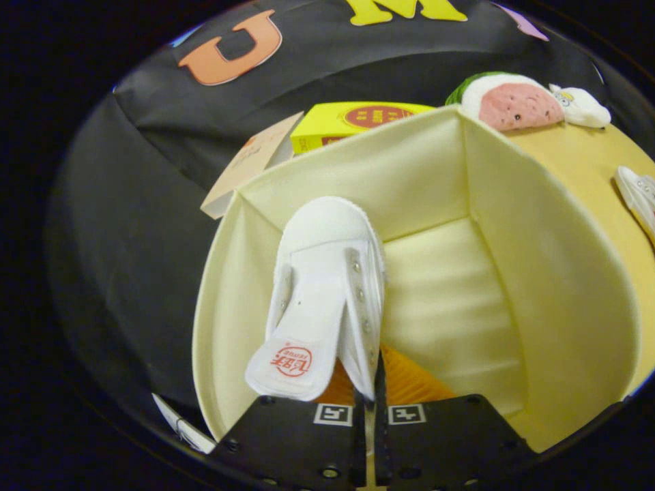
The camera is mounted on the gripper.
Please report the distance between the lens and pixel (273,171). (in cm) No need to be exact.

15 cm or so.

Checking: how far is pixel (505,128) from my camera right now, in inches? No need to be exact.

Pixel (505,128) sits about 10 in away.

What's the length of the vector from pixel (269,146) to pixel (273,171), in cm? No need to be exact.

About 23 cm, straight-line.

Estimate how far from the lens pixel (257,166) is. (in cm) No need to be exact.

Estimated at 29 cm.

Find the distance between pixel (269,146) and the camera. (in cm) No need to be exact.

The depth is 33 cm.

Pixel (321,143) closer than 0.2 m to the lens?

nope

